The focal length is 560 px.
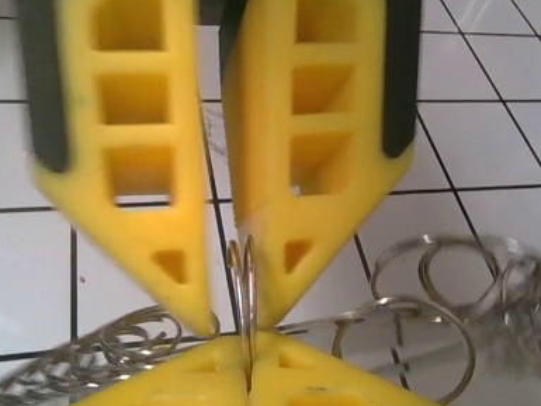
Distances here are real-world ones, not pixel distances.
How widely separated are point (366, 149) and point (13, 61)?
0.42m

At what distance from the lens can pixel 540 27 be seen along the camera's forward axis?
25.16 inches

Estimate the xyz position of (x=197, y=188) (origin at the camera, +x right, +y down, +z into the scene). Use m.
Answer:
(-0.011, -0.002, 0.085)

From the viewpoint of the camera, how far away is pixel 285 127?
3.48 inches

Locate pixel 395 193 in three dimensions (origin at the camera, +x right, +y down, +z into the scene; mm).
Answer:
(99, -8, 448)

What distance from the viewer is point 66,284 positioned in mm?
344

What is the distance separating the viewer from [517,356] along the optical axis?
39.3 centimetres

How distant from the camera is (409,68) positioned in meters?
0.09

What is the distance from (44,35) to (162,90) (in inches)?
0.76

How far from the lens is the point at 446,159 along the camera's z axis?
48.3cm

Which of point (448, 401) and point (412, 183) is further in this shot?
point (412, 183)

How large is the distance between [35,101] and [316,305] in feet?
1.04

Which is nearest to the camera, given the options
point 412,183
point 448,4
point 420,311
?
point 420,311

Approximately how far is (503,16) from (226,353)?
2.166ft

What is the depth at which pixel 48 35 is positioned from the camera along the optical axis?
0.08m

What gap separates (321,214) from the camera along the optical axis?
0.09 m

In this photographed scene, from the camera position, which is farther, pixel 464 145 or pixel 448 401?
pixel 464 145
